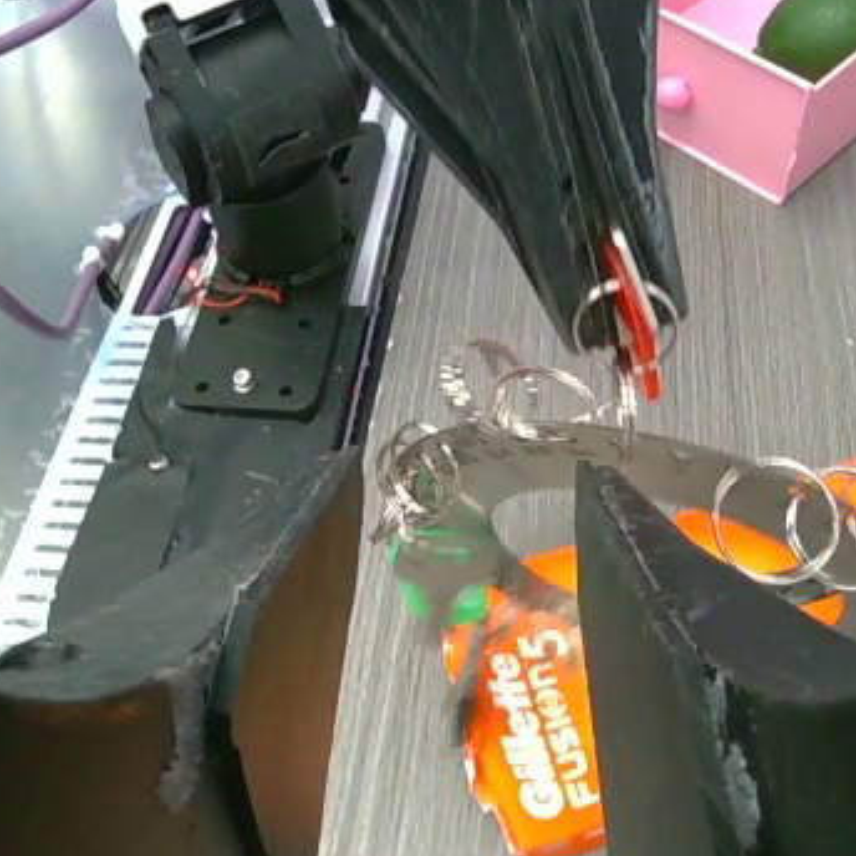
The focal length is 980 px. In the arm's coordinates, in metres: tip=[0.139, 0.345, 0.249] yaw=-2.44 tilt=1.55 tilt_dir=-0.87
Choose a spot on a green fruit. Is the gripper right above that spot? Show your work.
Green fruit: pixel (844, 6)
Spot straight below the gripper: (501, 832)
Gap right in the picture ≈ 0.182 m
Gap up in the picture ≈ 0.376 m
Picture right, in the arm's axes = (cos(yaw), sin(yaw)) = (cos(-2.44), sin(-2.44)) = (-0.764, -0.645)
Picture up, in the arm's axes = (-sin(yaw), cos(yaw)) = (0.645, -0.764)
Move = gap right × picture right + gap up × picture up = 0.182 × (-0.764, -0.645) + 0.376 × (0.645, -0.764) = (0.103, -0.405) m
Goal = tip + move = (0.139, 0.345) + (0.103, -0.405) = (0.242, -0.060) m
Distance to move = √(0.103² + (-0.405)²) = 0.418 m
Lined up (within 0.02 m)? 0.418 ≥ 0.02, so no
